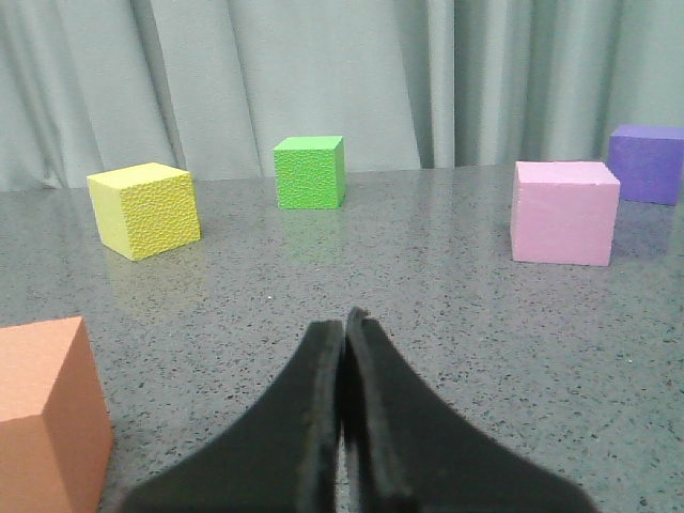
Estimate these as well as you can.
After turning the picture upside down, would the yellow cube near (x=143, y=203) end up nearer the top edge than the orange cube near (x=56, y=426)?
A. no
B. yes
A
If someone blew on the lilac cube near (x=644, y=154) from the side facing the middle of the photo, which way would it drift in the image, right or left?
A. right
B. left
A
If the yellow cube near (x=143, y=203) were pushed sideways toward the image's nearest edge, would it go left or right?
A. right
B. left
B
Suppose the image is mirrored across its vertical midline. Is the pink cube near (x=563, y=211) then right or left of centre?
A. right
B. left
B
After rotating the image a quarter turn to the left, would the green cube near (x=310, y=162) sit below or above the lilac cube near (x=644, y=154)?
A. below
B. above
A
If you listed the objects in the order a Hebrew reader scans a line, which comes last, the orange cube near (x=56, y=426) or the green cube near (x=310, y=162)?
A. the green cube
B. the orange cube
B
